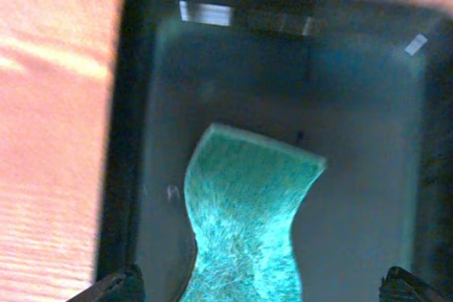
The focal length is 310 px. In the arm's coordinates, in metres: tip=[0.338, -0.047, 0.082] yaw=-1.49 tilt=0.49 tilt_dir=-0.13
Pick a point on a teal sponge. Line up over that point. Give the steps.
Teal sponge: pixel (241, 235)
Where the gripper would land: (247, 240)
Error right in the picture ≈ -0.003 m
Error up in the picture ≈ 0.003 m
Picture right, in the arm's axes = (cos(yaw), sin(yaw)) = (cos(-1.49), sin(-1.49)) = (0.081, -0.997)
Picture up, in the arm's axes = (-sin(yaw), cos(yaw)) = (0.997, 0.081)
Move = error right · picture right + error up · picture up = -0.003 · (0.081, -0.997) + 0.003 · (0.997, 0.081) = (0.003, 0.003) m
Target = tip + move = (0.338, -0.047) + (0.003, 0.003) = (0.341, -0.044) m
Distance to move = √(0.003² + 0.003²) = 0.004 m
Lined up to begin with (within 0.02 m)? 0.004 < 0.02, so yes
